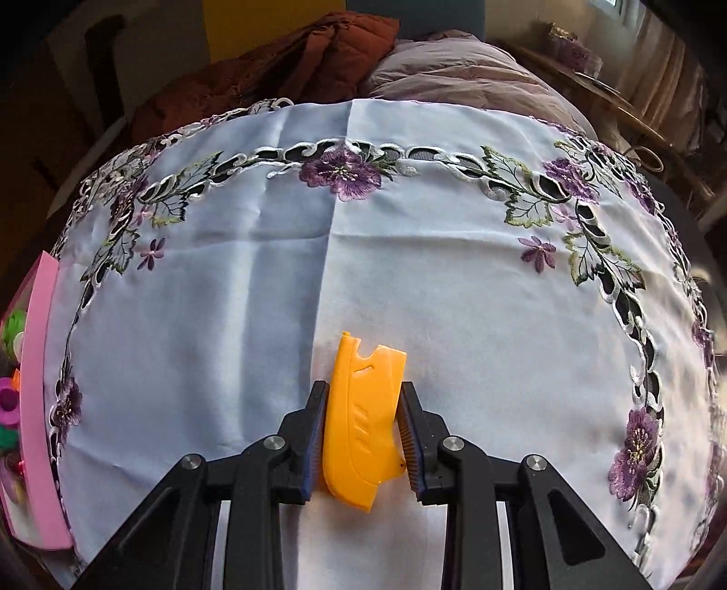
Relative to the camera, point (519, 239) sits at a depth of 15.3 cm.
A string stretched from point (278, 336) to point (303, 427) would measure 5.8 cm.
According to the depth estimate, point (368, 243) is 15.3 cm from the camera.
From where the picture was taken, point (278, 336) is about 13.2 cm away.
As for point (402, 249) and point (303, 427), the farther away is point (402, 249).
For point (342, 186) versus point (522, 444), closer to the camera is point (522, 444).
